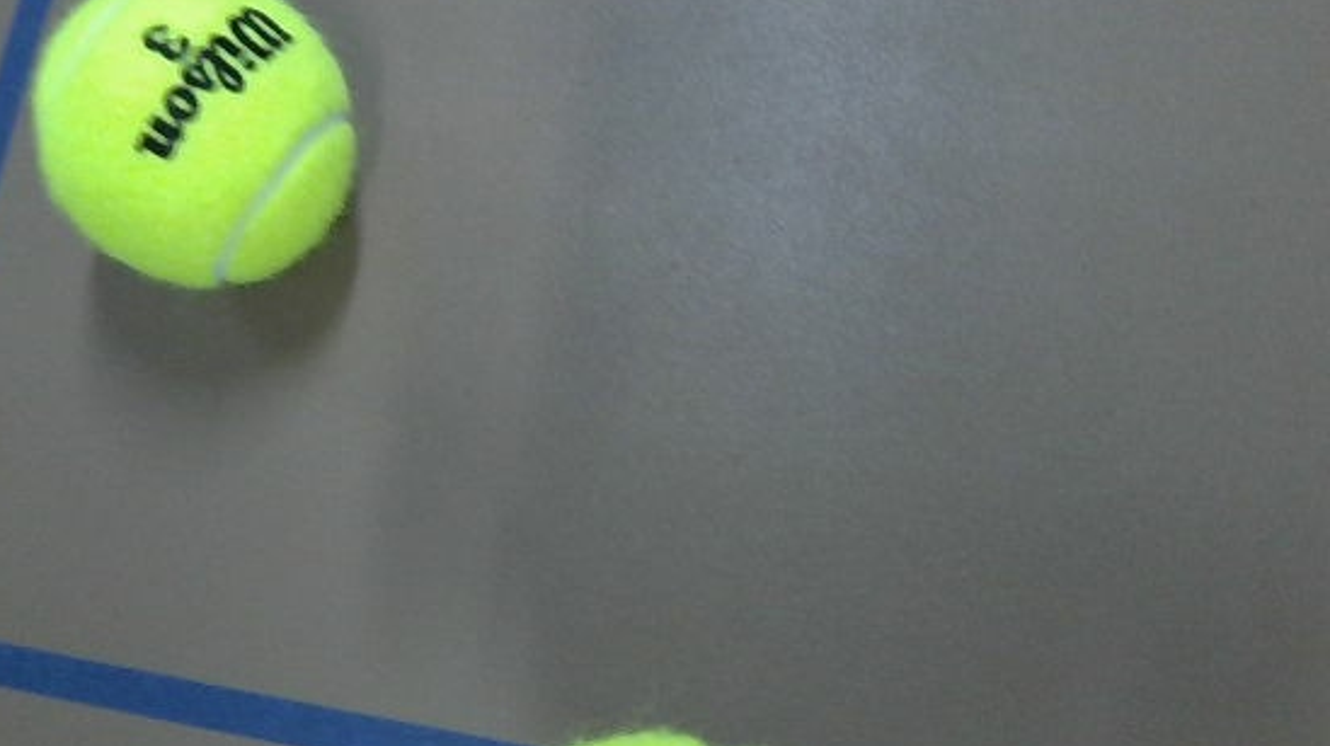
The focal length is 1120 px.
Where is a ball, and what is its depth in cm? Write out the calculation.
Pixel: (192, 100)
Opposite edges: (37, 148), (349, 107)
Span in pixels = √((349 - 37)² + (148 - 107)²) = 315 px
Physical span ≈ 6.6 cm
Depth = focal length · physical span / span in pixels = 1120 · 6.6 / 315 = 23.5 cm
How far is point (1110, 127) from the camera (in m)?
0.268
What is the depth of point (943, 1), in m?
0.280
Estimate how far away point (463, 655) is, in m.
0.258
